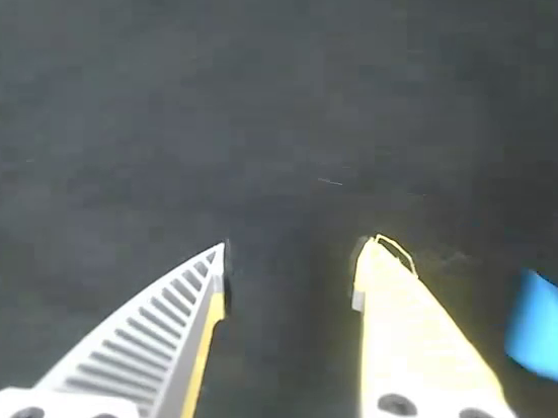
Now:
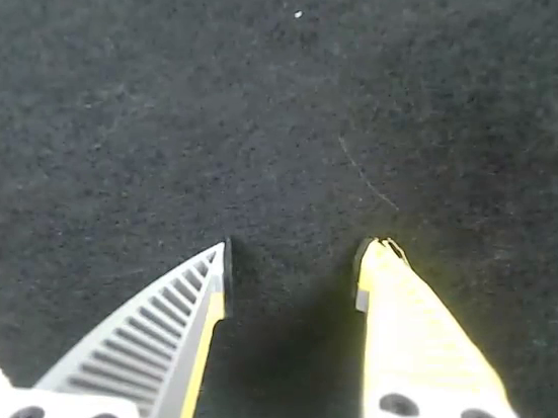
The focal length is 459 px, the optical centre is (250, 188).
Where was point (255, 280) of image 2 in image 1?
hidden
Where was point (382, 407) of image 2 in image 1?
on the gripper
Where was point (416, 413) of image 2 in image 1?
on the gripper
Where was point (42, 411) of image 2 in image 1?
on the gripper
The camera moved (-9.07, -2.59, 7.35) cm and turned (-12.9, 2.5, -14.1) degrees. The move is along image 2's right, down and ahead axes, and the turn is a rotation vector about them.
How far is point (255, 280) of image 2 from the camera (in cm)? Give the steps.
In image 1: hidden, so can't triangulate
Estimated depth ≈ 14.4 cm
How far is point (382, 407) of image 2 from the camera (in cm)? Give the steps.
In image 1: it moves with the camera, so can't triangulate
Estimated depth ≈ 7.3 cm
